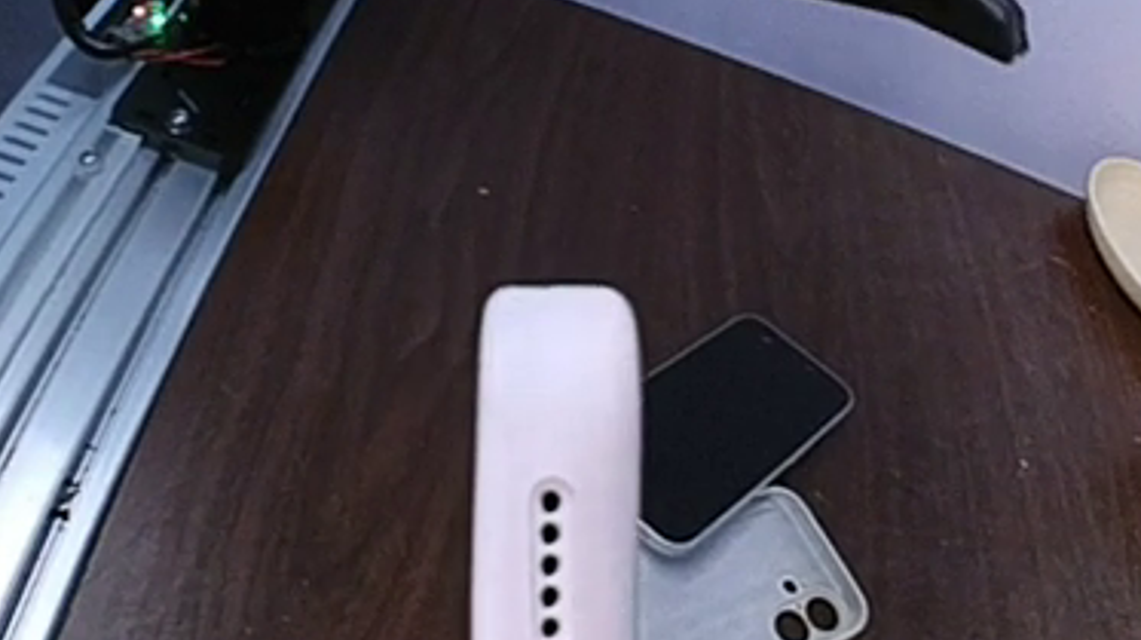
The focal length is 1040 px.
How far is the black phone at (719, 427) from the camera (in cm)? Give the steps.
Physical size ~ 6.8 cm
Edges: (668, 363), (764, 483)
Apparent size = sqrt((764 - 668)**2 + (483 - 363)**2) = 154 px
Distance = focal length * physical size / apparent size = 1040 * 6.8 / 154 = 45.9 cm
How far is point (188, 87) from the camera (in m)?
0.480
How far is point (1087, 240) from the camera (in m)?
0.681
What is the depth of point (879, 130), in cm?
68.2
